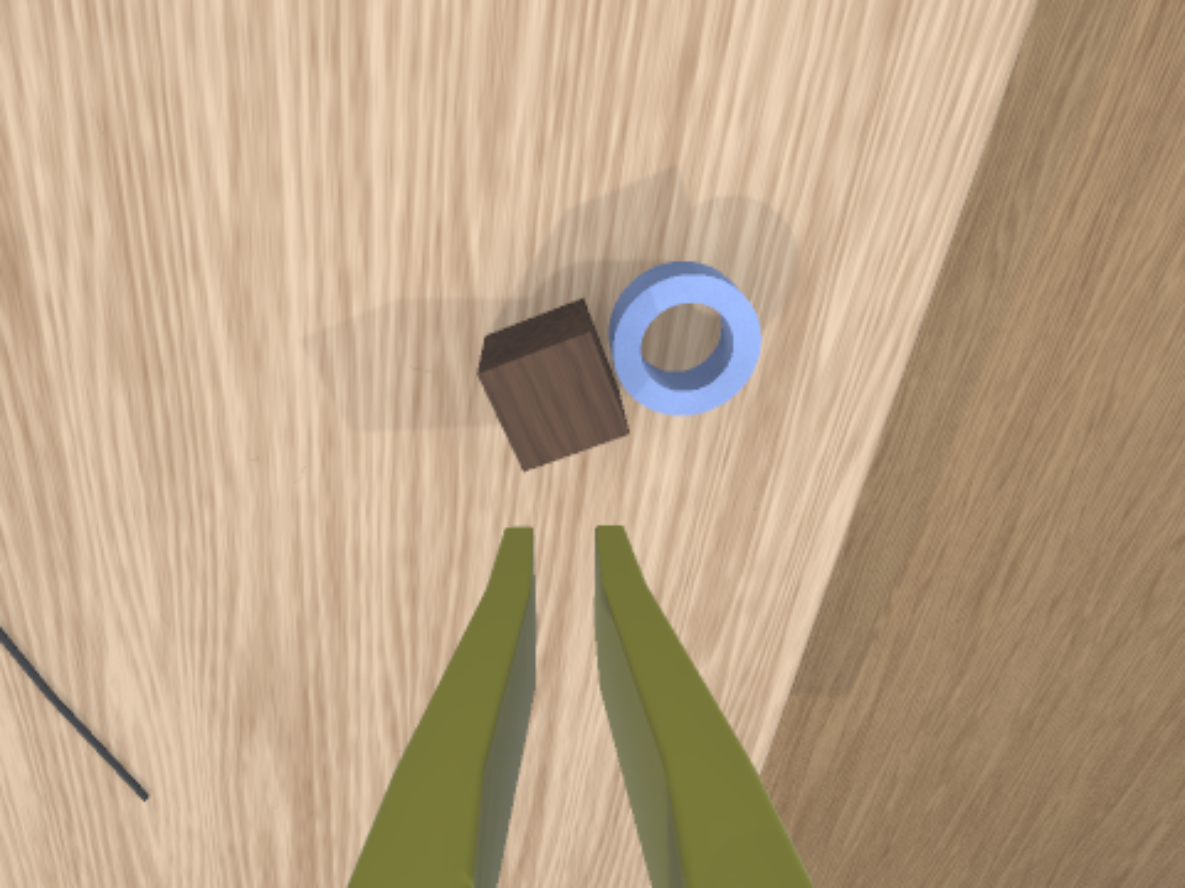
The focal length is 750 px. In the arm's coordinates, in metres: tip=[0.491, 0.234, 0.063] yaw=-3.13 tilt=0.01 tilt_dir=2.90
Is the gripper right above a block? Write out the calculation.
Block: pixel (551, 386)
Spot straight below the gripper: (553, 353)
Offset right in the image ≈ -0.001 m
Offset up in the image ≈ -0.011 m
Image right, in the arm's axes = (cos(yaw), sin(yaw)) = (cos(-3.13), sin(-3.13)) = (-1.000, -0.012)
Image up, in the arm's axes = (-sin(yaw), cos(yaw)) = (0.012, -1.000)
Move = offset right × image right + offset up × image up = -0.001 × (-1.000, -0.012) + (-0.011) × (0.012, -1.000) = (0.001, 0.011) m
New position = tip + move = (0.491, 0.234) + (0.001, 0.011) = (0.492, 0.245) m
Distance to move = √(0.001² + 0.011²) = 0.011 m
Lined up (within 0.02 m)? 0.011 < 0.02, so yes
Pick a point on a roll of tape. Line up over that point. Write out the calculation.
Roll of tape: pixel (704, 376)
Spot straight below the gripper: (553, 353)
Offset right in the image ≈ 0.055 m
Offset up in the image ≈ -0.019 m
Image right, in the arm's axes = (cos(yaw), sin(yaw)) = (cos(-3.13), sin(-3.13)) = (-1.000, -0.012)
Image up, in the arm's axes = (-sin(yaw), cos(yaw)) = (0.012, -1.000)
Move = offset right × image right + offset up × image up = 0.055 × (-1.000, -0.012) + (-0.019) × (0.012, -1.000) = (-0.055, 0.018) m
New position = tip + move = (0.491, 0.234) + (-0.055, 0.018) = (0.436, 0.252) m
Distance to move = √((-0.055)² + 0.018²) = 0.058 m
Lined up before the move (within 0.02 m)? 0.058 ≥ 0.02, so no
